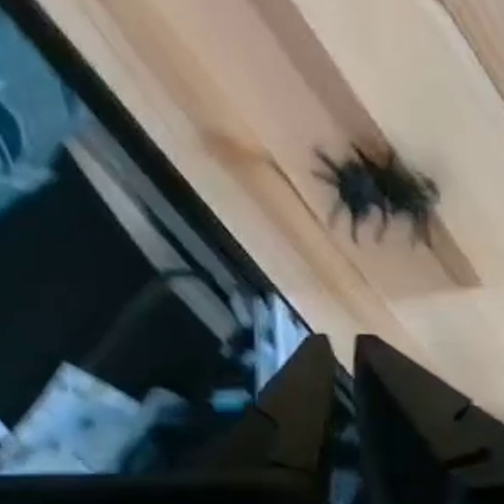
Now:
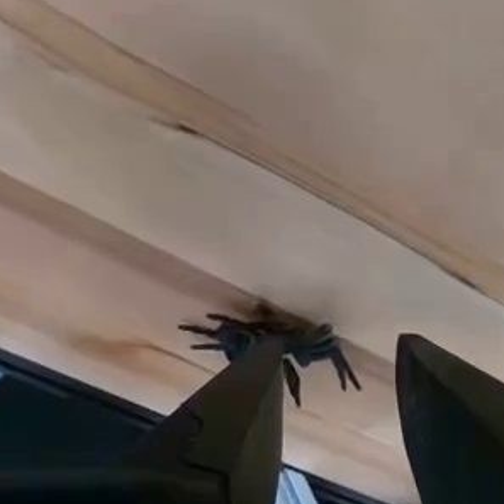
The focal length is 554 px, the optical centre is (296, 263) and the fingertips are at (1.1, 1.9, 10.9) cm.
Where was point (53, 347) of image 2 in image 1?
[190, 139]
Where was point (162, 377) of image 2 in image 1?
[259, 197]
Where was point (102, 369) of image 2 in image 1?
[214, 173]
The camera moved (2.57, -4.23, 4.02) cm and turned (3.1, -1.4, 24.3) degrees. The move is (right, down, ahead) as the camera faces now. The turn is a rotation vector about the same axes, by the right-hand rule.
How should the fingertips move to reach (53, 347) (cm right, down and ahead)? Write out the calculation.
Match in image 1: (190, 139)
Lens distortion: small
Corrected for the turn = (190, 139) rotated by (-3.1, 1.4, -24.3) degrees = (170, 221)
Shift in y = 221 − 347 = -126 px
Pixels from centre = 221 − 263 = -42 px
Depth = (focal length × move down − pixels from centre × move ahead) ÷ shift = (554 × (-4.23) − (-42) × 4.02) ÷ (-126) = (-2343.42 − (-168.84)) ÷ (-126) = -2174.58 ÷ (-126) = 17.3 cm
Right of the camera = (x − centre x) × depth ÷ focal length = (53 − 296) × 17.3 ÷ 554 = -7.6 cm
Down from the camera = (y − centre y) × depth ÷ focal length = (347 − 263) × 17.3 ÷ 554 = 2.6 cm
Offset = (right, down, depth) − fingertips = (-7.6, 2.6, 17.3) − (1.1, 1.9, 10.9) = (-8.7, 0.7, 6.4) cm
If I closed now, would that point be between the fingertips? no
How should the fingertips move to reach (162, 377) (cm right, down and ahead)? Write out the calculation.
Match in image 1: (259, 197)
Lens distortion: small
Corrected for the turn = (259, 197) rotated by (-3.1, 1.4, -24.3) degrees = (255, 245)
Shift in y = 245 − 377 = -132 px
Pixels from centre = 245 − 263 = -18 px
Depth = (focal length × move down − pixels from centre × move ahead) ÷ shift = (554 × (-4.23) − (-18) × 4.02) ÷ (-132) = (-2343.42 − (-72.36)) ÷ (-132) = -2271.06 ÷ (-132) = 17.2 cm
Right of the camera = (x − centre x) × depth ÷ focal length = (162 − 296) × 17.2 ÷ 554 = -4.2 cm
Down from the camera = (y − centre y) × depth ÷ focal length = (377 − 263) × 17.2 ÷ 554 = 3.5 cm
Offset = (right, down, depth) − fingertips = (-4.2, 3.5, 17.2) − (1.1, 1.9, 10.9) = (-5.3, 1.6, 6.3) cm
If I closed now, would that point be between the fingertips? no
